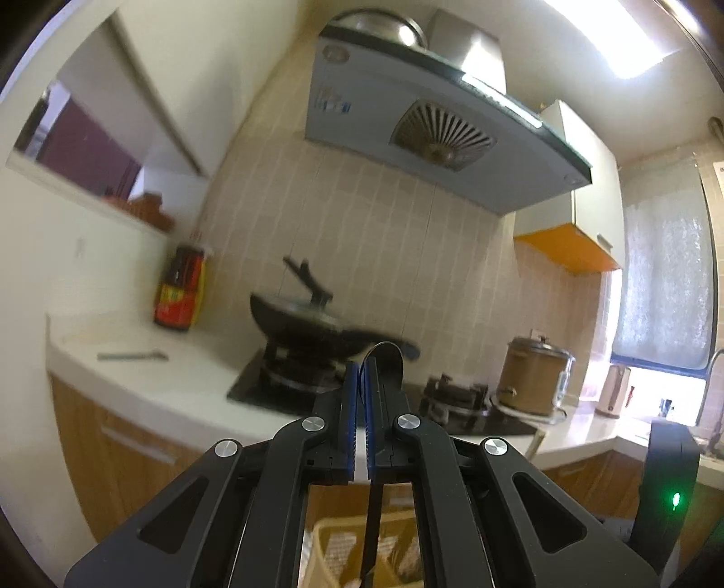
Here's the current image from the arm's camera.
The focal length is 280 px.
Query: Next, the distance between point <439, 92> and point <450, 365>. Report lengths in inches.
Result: 36.8
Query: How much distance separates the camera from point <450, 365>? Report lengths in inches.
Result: 40.5
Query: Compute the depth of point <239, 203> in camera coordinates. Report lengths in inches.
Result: 33.5
